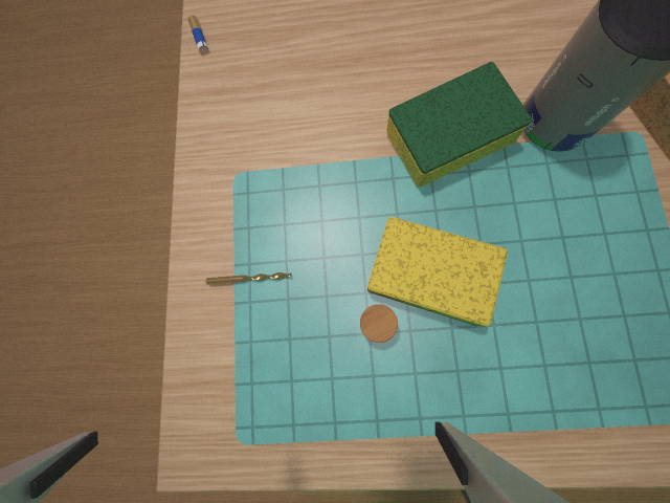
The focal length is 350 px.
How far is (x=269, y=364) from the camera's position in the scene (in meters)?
0.306

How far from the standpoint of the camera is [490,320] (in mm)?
272

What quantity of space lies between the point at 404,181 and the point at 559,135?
134mm

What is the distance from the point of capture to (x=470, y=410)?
11.22 inches

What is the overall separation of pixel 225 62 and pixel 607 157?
15.43 inches

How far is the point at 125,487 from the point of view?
0.969 m

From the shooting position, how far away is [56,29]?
1.316 m

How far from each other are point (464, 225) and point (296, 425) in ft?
0.752

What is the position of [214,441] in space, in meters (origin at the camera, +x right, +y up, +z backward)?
(-0.105, -0.164, -0.299)

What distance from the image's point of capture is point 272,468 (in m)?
0.291

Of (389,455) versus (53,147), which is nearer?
(389,455)

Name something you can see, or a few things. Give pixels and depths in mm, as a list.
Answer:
- can (600, 71): 230 mm
- sponge (438, 271): 282 mm
- cylinder (378, 323): 281 mm
- battery (198, 35): 373 mm

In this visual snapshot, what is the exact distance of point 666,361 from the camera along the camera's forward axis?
28.0 centimetres

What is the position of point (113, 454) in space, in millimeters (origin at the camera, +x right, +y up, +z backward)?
(-633, -579, -989)

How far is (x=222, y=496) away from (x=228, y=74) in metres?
1.047

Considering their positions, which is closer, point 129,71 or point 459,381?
point 459,381

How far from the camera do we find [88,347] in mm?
1058
